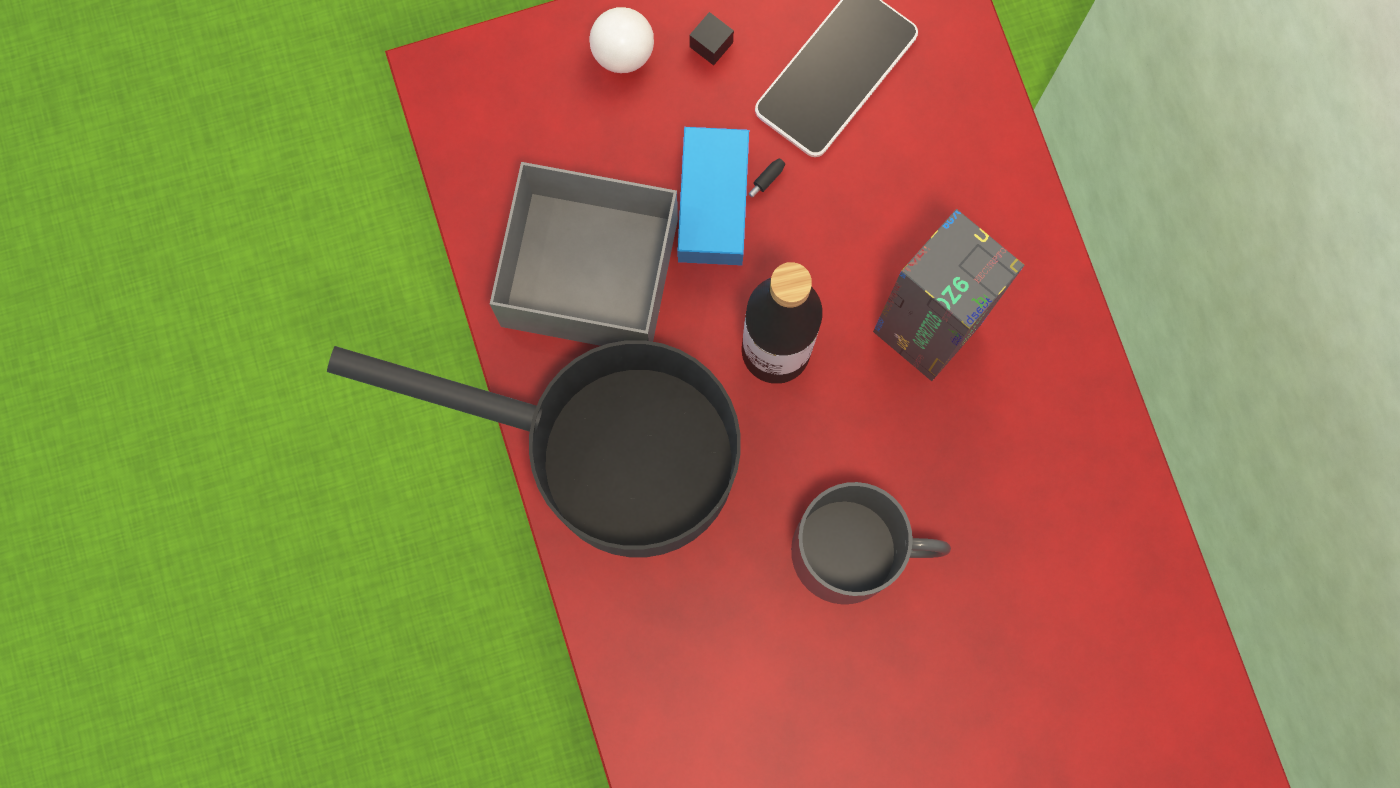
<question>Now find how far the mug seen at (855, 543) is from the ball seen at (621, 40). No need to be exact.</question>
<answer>Roughly 48 cm</answer>
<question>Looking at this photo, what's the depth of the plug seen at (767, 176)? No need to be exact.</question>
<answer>Roughly 147 cm</answer>
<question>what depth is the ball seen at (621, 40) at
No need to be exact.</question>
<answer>Roughly 145 cm</answer>
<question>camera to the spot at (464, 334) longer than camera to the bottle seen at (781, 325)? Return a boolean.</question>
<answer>True</answer>
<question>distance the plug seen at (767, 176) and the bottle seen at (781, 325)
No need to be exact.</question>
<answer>Roughly 23 cm</answer>
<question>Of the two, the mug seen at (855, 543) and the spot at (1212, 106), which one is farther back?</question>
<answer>The spot at (1212, 106)</answer>
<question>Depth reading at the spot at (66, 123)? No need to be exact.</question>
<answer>Roughly 242 cm</answer>
